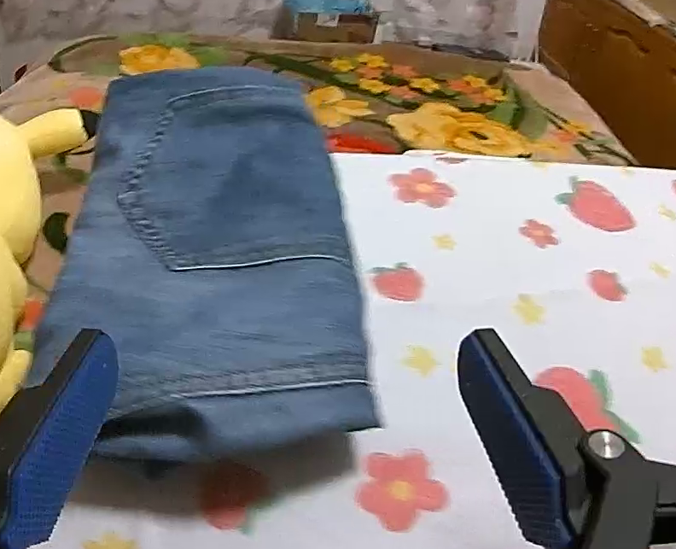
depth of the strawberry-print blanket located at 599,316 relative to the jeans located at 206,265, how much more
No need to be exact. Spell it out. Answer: Two inches
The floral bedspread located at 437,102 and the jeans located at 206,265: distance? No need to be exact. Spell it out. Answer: Forty inches
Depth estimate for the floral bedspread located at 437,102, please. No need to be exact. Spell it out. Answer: Forty-six inches
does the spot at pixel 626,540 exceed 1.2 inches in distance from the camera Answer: Yes
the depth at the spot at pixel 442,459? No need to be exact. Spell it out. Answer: Ten inches
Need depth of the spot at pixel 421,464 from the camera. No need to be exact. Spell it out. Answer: Ten inches
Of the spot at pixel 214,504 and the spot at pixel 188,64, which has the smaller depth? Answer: The spot at pixel 214,504
